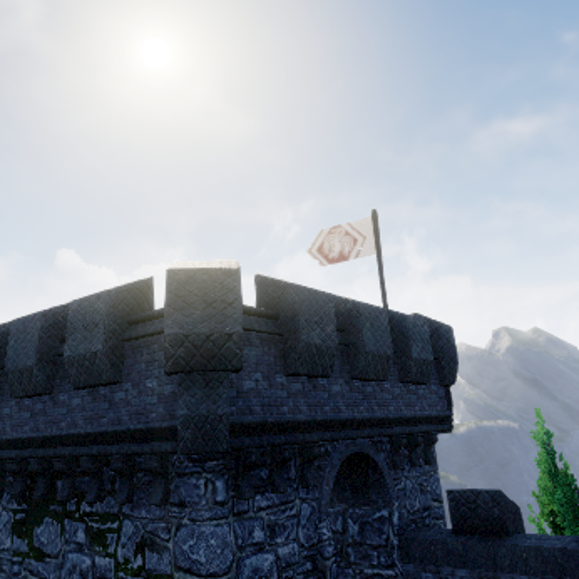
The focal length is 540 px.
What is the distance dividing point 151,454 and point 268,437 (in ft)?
7.11

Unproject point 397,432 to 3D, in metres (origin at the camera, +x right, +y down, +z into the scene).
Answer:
(2.79, 3.63, 14.79)

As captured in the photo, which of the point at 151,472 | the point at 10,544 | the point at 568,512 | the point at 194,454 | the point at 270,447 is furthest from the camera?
the point at 568,512

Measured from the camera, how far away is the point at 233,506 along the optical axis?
33.9 ft

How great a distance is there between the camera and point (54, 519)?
12.4 metres

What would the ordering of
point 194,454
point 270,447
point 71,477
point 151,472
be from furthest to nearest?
1. point 71,477
2. point 270,447
3. point 151,472
4. point 194,454

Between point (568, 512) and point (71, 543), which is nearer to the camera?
point (71, 543)

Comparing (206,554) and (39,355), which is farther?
(39,355)

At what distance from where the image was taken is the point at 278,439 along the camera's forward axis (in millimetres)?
10998

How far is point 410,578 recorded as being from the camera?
14.0 m

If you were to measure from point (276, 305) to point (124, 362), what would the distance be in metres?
3.29

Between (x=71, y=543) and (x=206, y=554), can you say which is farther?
(x=71, y=543)

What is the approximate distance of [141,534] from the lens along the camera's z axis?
10624mm

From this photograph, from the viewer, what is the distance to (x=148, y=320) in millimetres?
10930

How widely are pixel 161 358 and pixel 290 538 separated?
4367 millimetres

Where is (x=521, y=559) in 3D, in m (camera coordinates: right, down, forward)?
(4.93, 5.65, 12.62)

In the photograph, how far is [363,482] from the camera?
1494 cm

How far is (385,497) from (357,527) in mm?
1174

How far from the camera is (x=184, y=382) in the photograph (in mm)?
9730

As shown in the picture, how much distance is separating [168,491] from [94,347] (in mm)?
3013

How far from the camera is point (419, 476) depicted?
53.0 ft

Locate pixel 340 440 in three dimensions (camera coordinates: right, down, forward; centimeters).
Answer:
(118, 348, 1340)

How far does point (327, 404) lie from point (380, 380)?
7.31 feet
